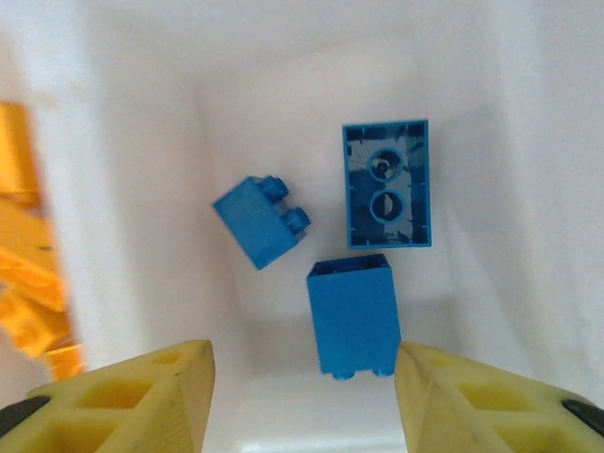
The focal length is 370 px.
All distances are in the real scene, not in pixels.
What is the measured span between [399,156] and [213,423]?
0.124 meters

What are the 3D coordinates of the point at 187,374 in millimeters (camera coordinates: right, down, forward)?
(-23, 30, 75)

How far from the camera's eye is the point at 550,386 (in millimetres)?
69

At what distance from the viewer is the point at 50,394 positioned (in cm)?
6.5

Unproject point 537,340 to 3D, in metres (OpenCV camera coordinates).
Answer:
(0.062, 0.030, 0.096)

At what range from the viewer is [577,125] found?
15.1cm

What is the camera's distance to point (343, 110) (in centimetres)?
16.1

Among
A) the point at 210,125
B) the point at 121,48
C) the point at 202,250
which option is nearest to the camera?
the point at 121,48

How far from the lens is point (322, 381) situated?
17.6 centimetres

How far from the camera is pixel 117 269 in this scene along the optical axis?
3.93 inches

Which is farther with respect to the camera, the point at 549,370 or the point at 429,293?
the point at 429,293

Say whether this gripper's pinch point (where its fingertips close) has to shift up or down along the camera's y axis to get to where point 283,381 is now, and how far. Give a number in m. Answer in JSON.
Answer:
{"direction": "down", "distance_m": 0.041}

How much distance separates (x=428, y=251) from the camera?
0.526 ft

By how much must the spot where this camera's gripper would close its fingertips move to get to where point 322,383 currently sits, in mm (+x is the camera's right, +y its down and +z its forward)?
(9, 41, 82)

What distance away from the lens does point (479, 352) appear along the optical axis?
0.483 feet

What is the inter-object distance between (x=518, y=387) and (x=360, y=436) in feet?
0.425

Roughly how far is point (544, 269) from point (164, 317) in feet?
0.347

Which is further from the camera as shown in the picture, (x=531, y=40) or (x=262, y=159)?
(x=262, y=159)

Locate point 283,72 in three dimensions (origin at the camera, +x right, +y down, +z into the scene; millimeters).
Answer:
(-7, -68, 164)

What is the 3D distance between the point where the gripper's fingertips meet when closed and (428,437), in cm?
3.3

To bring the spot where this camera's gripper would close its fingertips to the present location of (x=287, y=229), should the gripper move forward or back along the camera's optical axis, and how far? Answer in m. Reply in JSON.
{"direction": "forward", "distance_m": 0.041}

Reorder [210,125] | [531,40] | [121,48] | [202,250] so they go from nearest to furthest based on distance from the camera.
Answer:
[531,40] < [121,48] < [202,250] < [210,125]

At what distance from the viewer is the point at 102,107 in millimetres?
100

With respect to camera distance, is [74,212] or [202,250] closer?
[74,212]

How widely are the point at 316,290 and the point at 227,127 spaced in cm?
8.5

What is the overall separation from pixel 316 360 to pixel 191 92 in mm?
134

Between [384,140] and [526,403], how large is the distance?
0.099 meters
